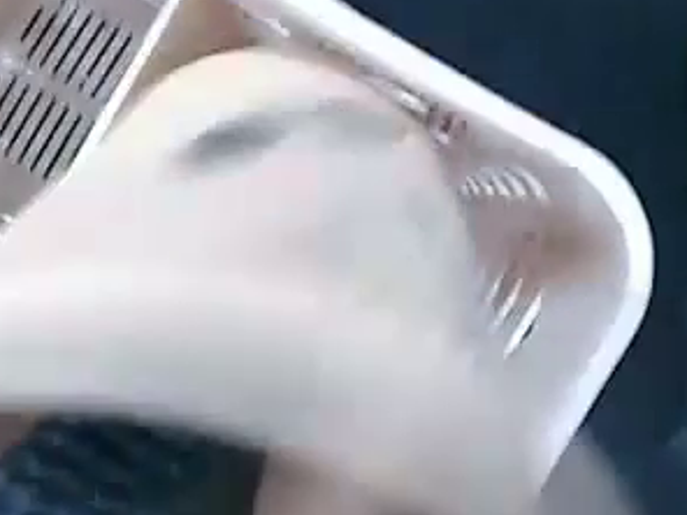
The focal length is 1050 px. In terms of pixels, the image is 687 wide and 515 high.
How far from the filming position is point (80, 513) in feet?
0.302

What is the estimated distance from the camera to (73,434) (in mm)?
99

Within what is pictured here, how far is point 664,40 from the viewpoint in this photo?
0.934ft

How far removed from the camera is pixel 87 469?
96 mm

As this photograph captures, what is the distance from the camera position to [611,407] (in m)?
0.299

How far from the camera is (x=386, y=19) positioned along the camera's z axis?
0.931ft

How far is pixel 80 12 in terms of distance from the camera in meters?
0.281

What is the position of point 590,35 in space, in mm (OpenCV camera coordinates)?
(68, -61, 284)

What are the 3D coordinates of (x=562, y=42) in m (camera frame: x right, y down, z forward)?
(0.061, -0.059, 0.284)

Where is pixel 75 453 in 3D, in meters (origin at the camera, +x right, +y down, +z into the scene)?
(-0.024, 0.017, 0.098)

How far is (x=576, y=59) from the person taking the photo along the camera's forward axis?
285 mm

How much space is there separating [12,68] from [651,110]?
0.572 feet

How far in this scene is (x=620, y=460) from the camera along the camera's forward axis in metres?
0.301
